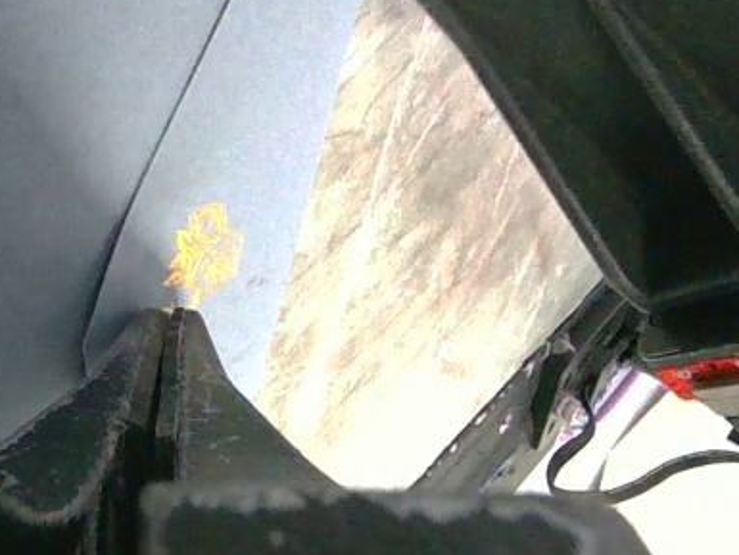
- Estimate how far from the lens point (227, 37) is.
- 129 millimetres.
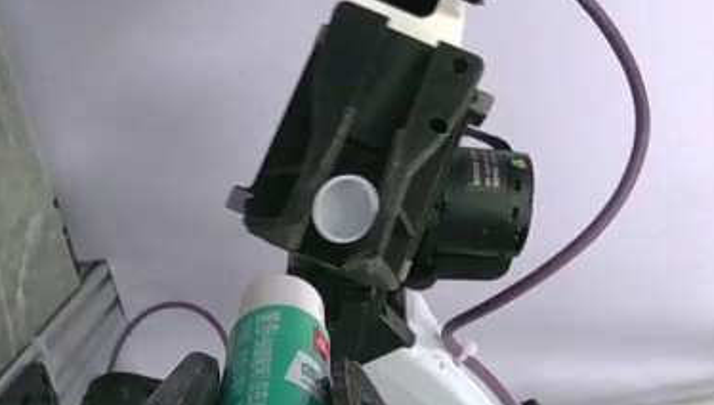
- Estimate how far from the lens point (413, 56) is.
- 344 millimetres.
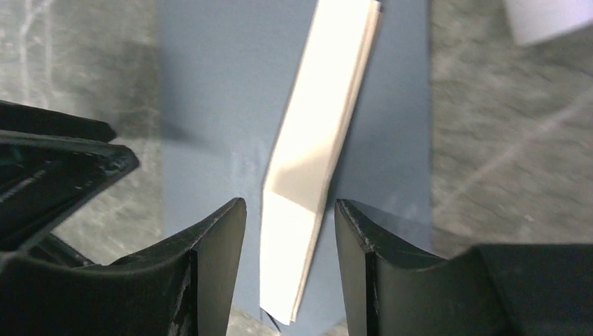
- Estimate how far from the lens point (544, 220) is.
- 116 millimetres.
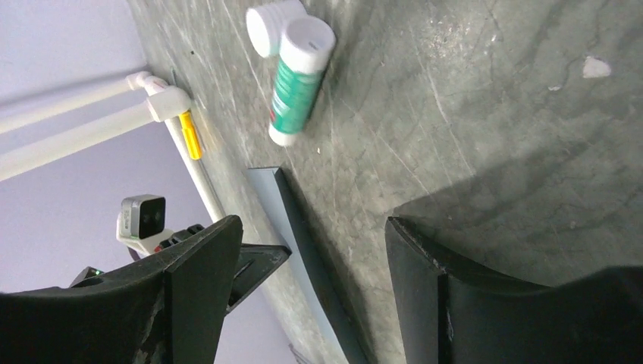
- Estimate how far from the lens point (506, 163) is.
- 91 millimetres.
